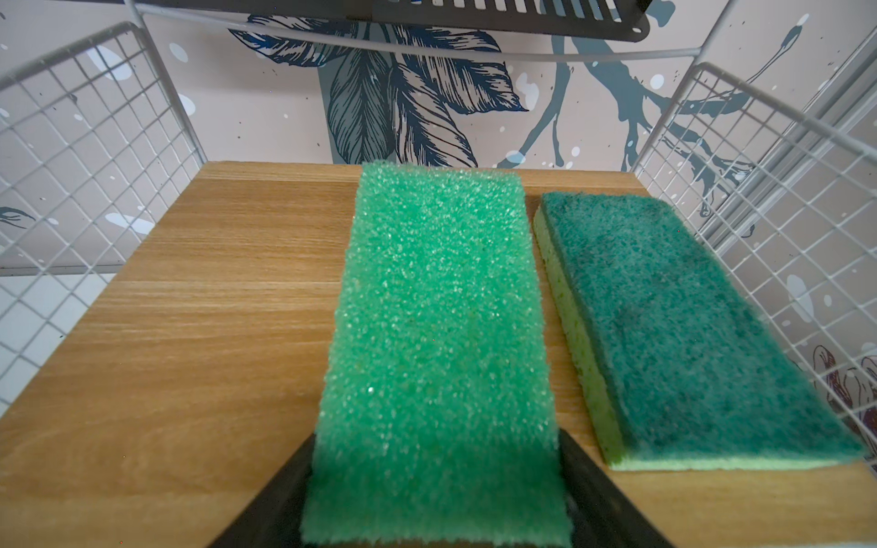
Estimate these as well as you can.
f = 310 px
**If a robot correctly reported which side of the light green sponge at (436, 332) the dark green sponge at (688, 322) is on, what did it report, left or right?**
right

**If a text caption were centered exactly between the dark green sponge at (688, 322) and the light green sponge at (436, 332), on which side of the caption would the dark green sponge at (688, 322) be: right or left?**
right

